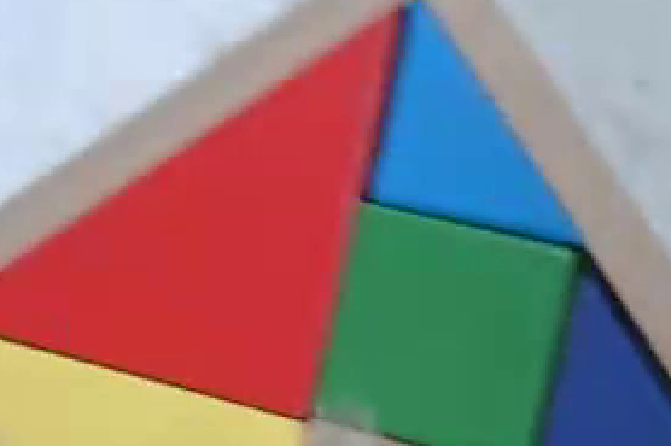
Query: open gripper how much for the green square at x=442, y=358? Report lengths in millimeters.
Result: 35 mm
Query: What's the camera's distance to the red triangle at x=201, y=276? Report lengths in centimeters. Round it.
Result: 18 cm
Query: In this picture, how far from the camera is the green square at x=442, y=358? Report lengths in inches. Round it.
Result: 7 in
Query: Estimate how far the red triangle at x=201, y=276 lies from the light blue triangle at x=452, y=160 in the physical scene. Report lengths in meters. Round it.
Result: 0.04 m
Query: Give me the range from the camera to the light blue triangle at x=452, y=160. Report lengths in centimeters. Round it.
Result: 17 cm
